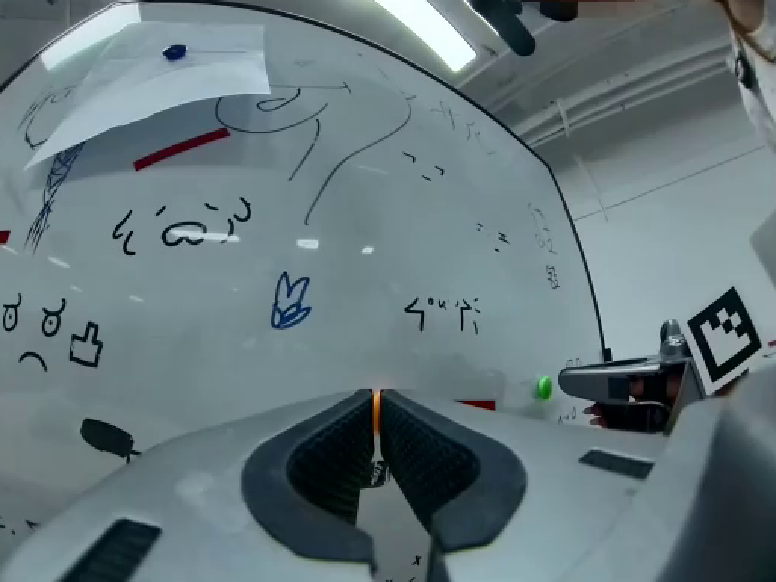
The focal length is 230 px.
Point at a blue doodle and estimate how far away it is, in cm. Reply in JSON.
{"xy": [291, 313], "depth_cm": 14.0}
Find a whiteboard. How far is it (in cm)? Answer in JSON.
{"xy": [341, 230], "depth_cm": 17.4}
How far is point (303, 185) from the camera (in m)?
0.172
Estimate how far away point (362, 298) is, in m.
0.165
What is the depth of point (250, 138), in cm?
16.3
